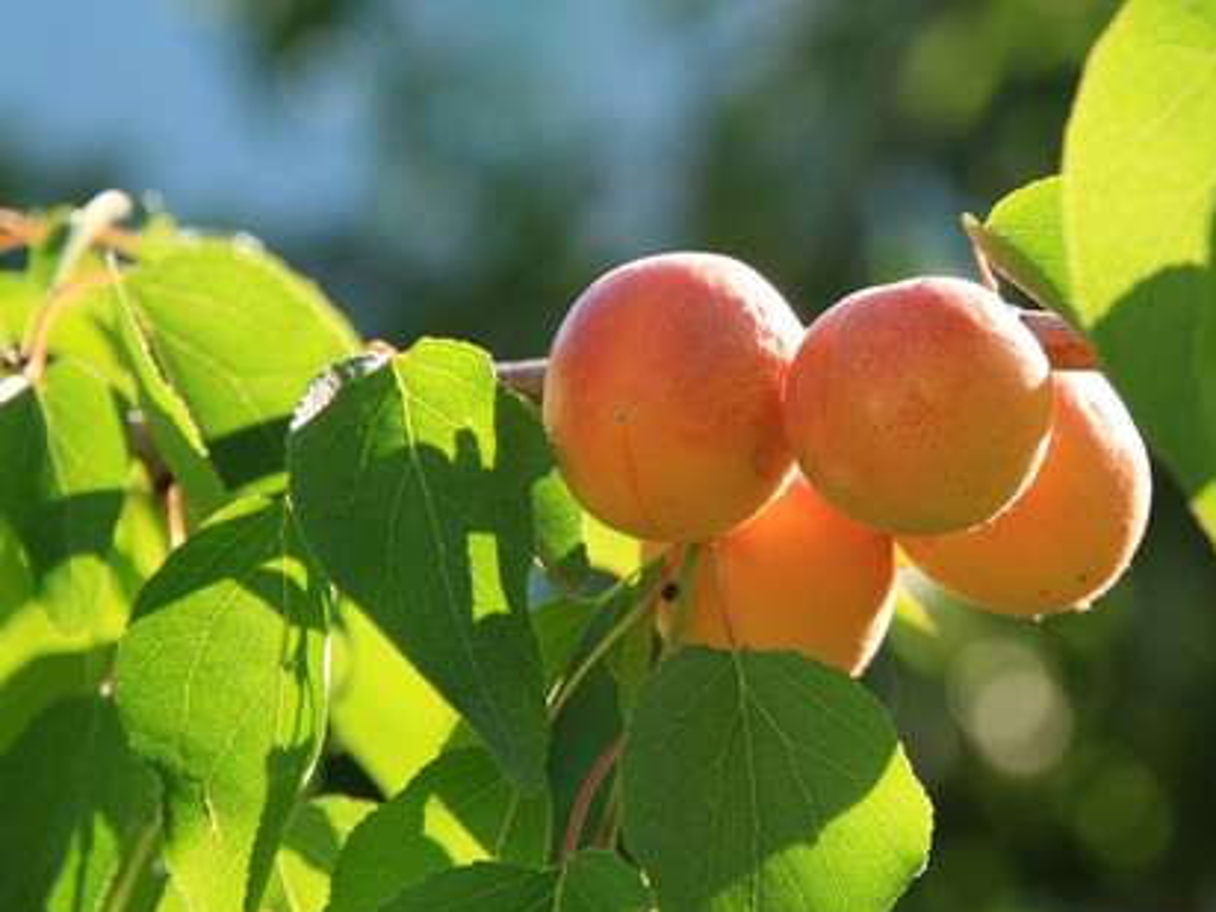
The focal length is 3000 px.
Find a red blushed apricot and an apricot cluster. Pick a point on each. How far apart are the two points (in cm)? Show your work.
Red blushed apricot: at (674, 396), depth ≈ 43.4 cm
Apricot cluster: at (839, 453), depth ≈ 42.7 cm
Gap across the image ≈ 2.5 cm
Depth gap = 43.4 - 42.7 = 0.7 cm
Straight-line distance = sqrt(gap across the image^2 + depth gap^2) = sqrt(2.5^2 + 0.7^2) = 2.6 cm
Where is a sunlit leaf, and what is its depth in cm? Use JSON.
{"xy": [225, 706], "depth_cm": 44.2}
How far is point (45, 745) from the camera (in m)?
0.513
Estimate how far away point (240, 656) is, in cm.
44.3
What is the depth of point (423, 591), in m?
0.415
